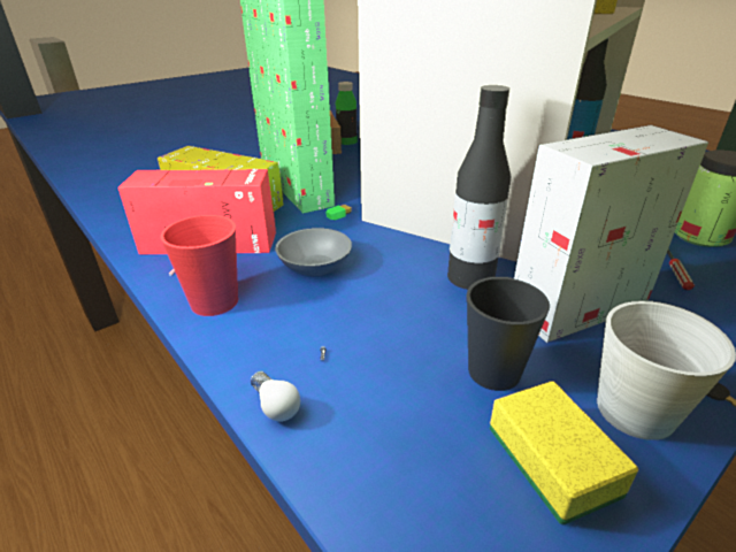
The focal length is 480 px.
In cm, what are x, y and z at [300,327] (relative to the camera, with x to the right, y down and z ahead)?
(-7.5, 5.7, 53.2)

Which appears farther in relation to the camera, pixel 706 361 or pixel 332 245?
pixel 332 245

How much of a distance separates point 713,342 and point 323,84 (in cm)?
56.5

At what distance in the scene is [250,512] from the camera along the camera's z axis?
112.9cm

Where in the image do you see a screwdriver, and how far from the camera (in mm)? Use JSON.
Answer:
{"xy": [681, 273], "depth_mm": 596}

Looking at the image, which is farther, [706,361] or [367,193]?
[367,193]

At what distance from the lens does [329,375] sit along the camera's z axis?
469 mm

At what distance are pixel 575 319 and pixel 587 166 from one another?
17.5 cm

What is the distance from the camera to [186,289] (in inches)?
20.85

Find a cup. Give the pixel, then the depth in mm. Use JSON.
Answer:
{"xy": [503, 339], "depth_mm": 406}

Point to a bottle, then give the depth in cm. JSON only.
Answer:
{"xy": [346, 114], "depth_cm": 103.9}

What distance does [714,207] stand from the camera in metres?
0.640

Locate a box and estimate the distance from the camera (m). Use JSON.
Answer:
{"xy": [196, 197], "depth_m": 0.624}

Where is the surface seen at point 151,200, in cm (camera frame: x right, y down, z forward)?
(-28.4, -9.9, 62.6)

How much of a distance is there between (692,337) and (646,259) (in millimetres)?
127

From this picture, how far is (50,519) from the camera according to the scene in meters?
1.120

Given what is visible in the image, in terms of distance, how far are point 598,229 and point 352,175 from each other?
551 millimetres

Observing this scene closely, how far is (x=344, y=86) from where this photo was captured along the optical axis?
3.335ft

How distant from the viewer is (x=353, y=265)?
64.2cm

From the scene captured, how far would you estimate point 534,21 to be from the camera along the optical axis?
50.2 centimetres
